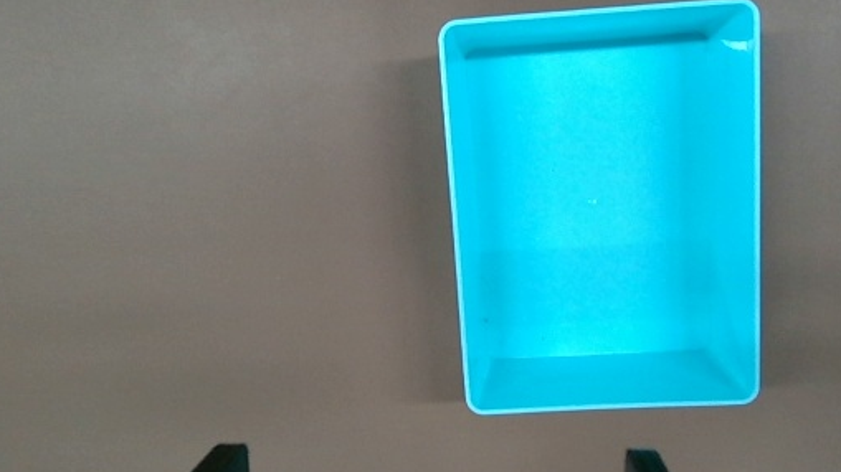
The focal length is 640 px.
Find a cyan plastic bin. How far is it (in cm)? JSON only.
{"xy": [603, 126], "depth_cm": 60.1}
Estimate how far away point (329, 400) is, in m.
0.661
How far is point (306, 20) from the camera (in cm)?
60.2
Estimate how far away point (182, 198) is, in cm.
63.6
